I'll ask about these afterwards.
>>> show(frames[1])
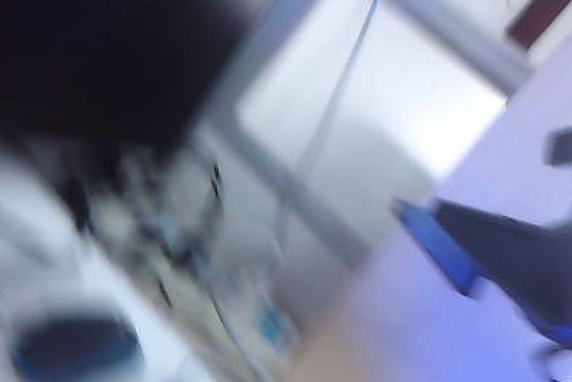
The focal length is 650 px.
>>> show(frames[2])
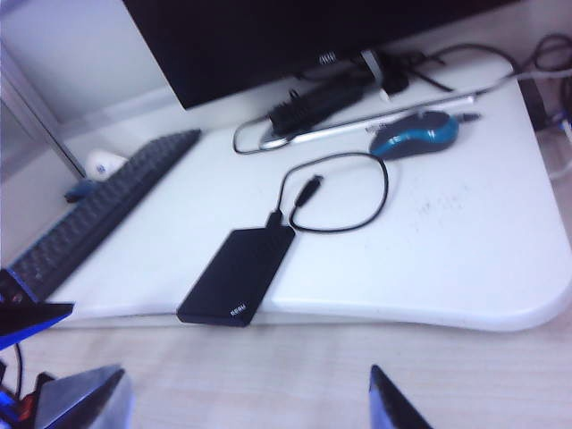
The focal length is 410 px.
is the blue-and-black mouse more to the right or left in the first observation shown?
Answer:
Left.
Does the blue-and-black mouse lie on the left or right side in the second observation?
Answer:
Right.
